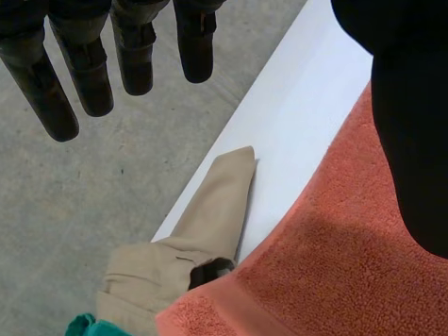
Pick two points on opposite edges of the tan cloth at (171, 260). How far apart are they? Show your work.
Actual size ≈ 19.5 cm
Edge pixels: (113, 322), (252, 177)
Size in pixels = √((252 − 113)² + (322 − 177)²) = 201 px
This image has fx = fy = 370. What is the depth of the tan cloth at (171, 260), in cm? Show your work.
Distance from the camera = focal length × actual size / size in pixels = 370 × 19.5 / 201 = 35.9 cm
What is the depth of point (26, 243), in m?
0.552
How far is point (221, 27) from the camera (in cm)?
60.6
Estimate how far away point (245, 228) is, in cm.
35.2
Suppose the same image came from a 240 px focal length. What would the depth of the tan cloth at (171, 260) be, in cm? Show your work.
Distance from the camera = focal length × actual size / size in pixels = 240 × 19.5 / 201 = 23.3 cm
